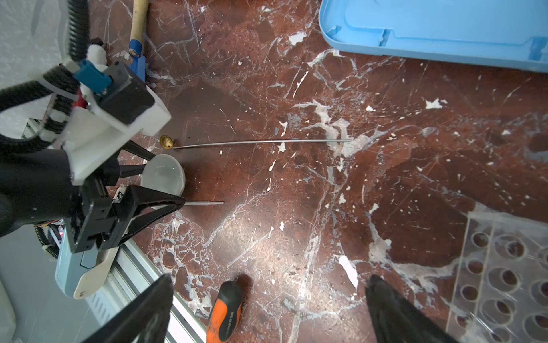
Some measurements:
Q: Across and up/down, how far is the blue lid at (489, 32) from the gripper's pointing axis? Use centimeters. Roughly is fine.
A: To center the blue lid at (489, 32) on the tool axis, the gripper moves 18 cm to the right and 11 cm up.
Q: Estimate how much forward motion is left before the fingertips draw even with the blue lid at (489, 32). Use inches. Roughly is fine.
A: To be level with the blue lid at (489, 32), the gripper must still advance 5 in.
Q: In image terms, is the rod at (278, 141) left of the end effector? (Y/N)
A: N.
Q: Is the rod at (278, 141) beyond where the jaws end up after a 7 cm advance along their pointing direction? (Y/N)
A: Y.
